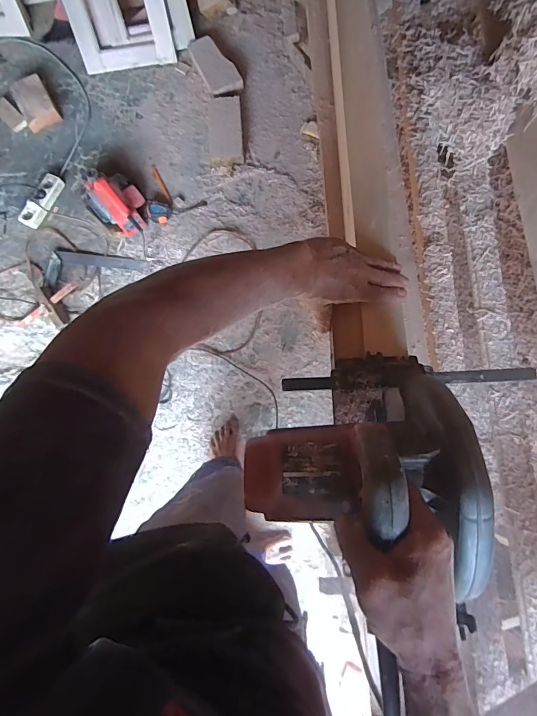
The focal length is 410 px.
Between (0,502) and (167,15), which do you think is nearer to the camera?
(0,502)

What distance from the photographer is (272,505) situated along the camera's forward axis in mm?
413

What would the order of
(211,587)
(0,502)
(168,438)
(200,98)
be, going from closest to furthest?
1. (0,502)
2. (211,587)
3. (168,438)
4. (200,98)

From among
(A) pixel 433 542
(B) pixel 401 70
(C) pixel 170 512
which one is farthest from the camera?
(B) pixel 401 70

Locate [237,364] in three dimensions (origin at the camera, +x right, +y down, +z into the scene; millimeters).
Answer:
(-99, 13, 1344)

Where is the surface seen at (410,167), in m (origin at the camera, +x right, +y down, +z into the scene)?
(0.286, -0.388, 0.775)

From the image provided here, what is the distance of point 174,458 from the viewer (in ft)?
4.351

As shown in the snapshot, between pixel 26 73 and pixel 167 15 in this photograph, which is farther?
pixel 26 73

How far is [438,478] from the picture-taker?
38.0 cm

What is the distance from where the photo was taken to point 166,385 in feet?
4.374

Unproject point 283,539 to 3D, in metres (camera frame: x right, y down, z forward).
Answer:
(0.048, 0.525, 1.262)

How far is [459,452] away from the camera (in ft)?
1.152

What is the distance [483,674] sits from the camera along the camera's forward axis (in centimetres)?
63.8

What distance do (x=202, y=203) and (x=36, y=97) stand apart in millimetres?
764

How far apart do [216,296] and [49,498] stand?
17.4 cm

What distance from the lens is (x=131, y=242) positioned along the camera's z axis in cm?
141.1

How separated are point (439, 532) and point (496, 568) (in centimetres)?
47.8

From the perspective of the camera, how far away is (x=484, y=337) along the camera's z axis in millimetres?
734

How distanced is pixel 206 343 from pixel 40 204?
76.6 cm

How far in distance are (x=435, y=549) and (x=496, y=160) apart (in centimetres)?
113.0

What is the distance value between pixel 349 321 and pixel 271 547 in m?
0.930

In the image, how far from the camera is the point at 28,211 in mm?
1396

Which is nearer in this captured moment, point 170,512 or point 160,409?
point 170,512
